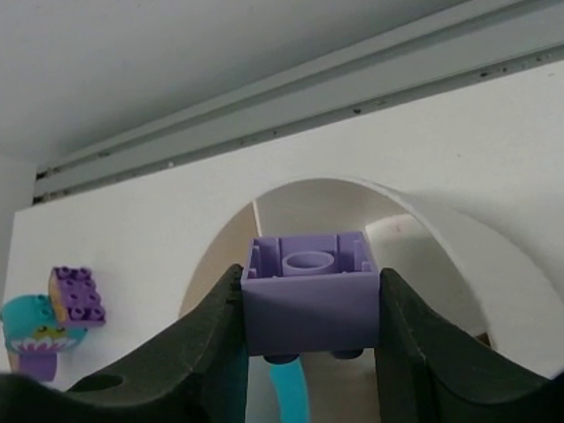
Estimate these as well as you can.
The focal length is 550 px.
In camera coordinates, the surface at (180, 68) has a depth of 435 millimetres.
The surface at (101, 296) lies at roughly 479 millimetres from the camera.
The depth offset of the surface at (164, 108) relative to the surface at (250, 9) is 164 millimetres.
The surface at (183, 404) has a depth from the camera of 71 millimetres.
From the viewpoint of this photo, the surface at (342, 382) is 150 millimetres away.
A string stretched from the surface at (342, 382) to the surface at (330, 268) would measure 34 millimetres.
From where the picture was taken, the surface at (330, 268) is about 141 millimetres away.
